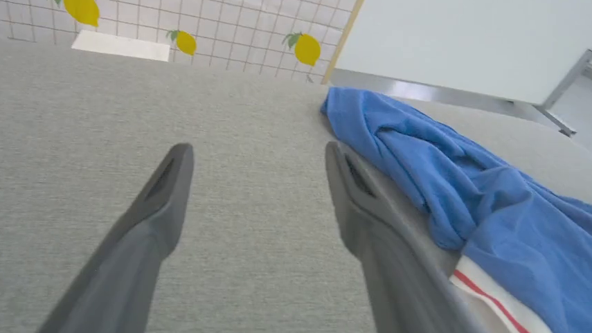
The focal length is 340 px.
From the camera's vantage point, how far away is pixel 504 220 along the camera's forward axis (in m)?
0.268

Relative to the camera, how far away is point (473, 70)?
4.597 feet

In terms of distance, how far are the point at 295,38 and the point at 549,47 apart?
1122mm

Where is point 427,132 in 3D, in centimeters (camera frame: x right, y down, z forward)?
(12.7, -3.4, 34.7)

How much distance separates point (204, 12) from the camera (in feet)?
2.605

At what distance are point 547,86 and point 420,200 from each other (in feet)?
5.444

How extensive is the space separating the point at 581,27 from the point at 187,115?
1689mm

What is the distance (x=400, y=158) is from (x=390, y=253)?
0.247 metres

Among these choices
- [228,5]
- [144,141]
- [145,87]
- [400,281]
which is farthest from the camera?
[228,5]

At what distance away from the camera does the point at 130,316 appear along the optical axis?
0.064 metres

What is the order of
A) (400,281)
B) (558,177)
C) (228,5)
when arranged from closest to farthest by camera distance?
1. (400,281)
2. (558,177)
3. (228,5)

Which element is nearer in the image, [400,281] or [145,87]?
[400,281]

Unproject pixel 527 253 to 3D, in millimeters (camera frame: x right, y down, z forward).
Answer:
(152, 56, 248)

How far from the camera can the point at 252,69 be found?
37.23 inches

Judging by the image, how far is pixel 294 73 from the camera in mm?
980

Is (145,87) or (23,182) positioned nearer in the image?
(23,182)

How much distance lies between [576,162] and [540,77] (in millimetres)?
1219

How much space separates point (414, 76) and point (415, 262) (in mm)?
1394

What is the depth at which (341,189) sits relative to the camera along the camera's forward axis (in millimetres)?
94

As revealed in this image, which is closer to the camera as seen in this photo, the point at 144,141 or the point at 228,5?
the point at 144,141

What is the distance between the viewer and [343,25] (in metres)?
0.917

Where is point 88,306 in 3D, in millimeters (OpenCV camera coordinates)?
(-36, 25, 57)

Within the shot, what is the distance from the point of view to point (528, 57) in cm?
142.0
